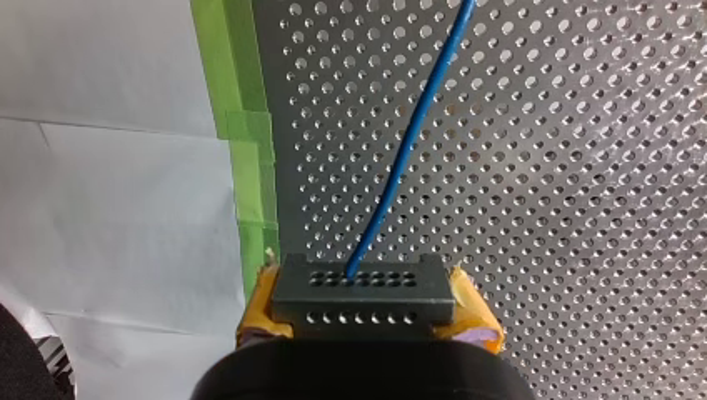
1. Point (142, 60) is how far from the camera (mm)?
429
2. Please tell me the depth of point (80, 152) as seen from the camera. Give it in mm.
484
3. Looking at this photo, what's the depth of point (587, 114) (mm)?
392
4. How far is point (587, 114) located from point (484, 150) (mm)?
82
5. Need the closer of point (190, 317) and point (457, 137) to the camera.
point (457, 137)
6. Please report the distance between the lens and point (484, 150). Give it in mm.
417
7. What's the distance to point (689, 134) from the camera position (mm)?
389
